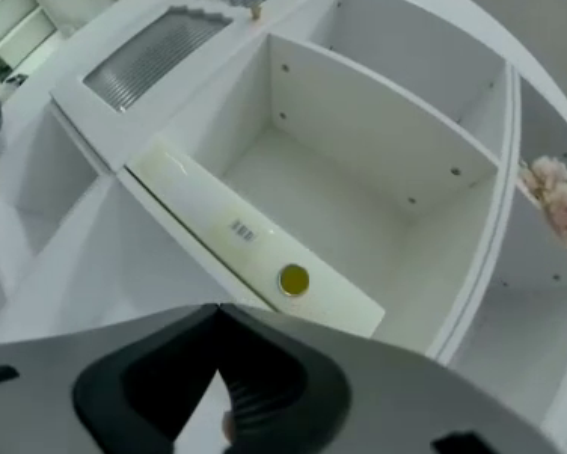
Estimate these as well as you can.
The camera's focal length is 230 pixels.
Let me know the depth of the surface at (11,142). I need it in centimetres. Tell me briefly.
Estimated at 21 cm.
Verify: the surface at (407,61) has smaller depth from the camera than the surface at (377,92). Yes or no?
no
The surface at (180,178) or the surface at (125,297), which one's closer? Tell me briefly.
The surface at (180,178) is closer to the camera.
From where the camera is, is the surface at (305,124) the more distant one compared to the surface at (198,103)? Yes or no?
yes
